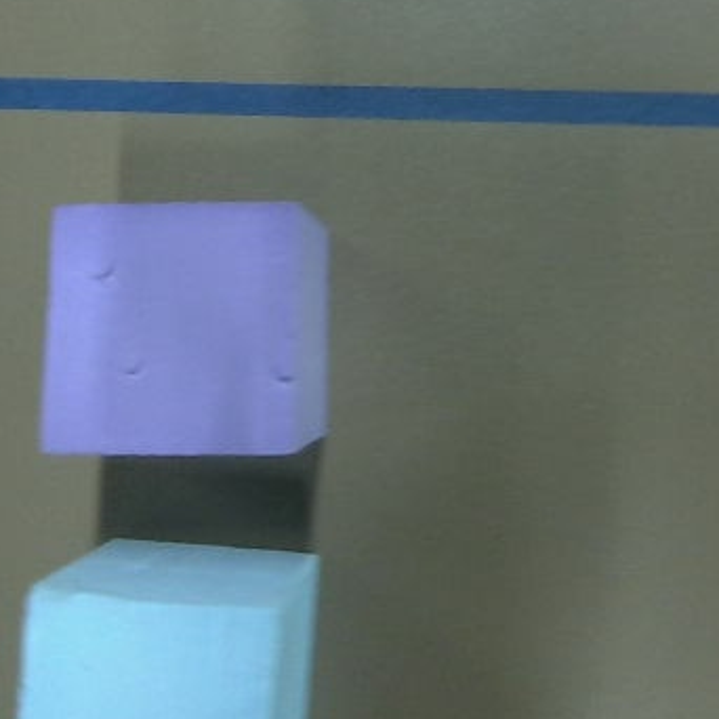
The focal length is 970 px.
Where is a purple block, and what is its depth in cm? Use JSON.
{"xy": [186, 305], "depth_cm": 23.9}
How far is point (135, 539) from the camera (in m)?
0.29
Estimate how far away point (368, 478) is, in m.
0.29
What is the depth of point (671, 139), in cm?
29.6
